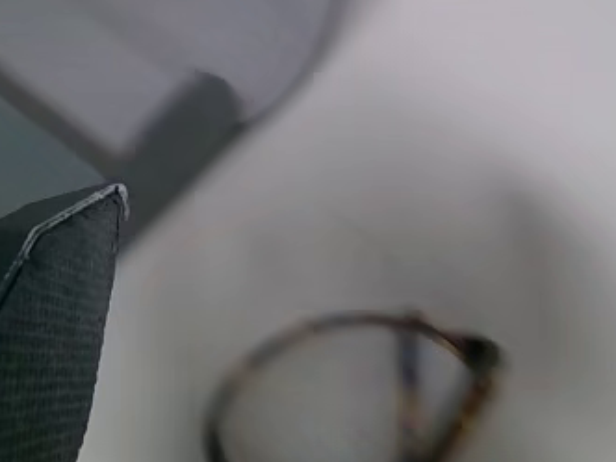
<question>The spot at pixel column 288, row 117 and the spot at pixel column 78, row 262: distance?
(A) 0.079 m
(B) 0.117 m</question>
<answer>B</answer>
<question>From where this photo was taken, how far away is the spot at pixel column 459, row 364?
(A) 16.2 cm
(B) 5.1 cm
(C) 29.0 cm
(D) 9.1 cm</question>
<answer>A</answer>
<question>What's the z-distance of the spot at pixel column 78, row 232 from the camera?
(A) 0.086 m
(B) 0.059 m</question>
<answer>A</answer>
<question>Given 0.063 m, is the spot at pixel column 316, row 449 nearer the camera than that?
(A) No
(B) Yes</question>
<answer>A</answer>
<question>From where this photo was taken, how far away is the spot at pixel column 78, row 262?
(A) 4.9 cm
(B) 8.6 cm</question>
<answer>B</answer>
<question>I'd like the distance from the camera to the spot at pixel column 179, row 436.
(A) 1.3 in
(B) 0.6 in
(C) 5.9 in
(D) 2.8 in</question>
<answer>C</answer>
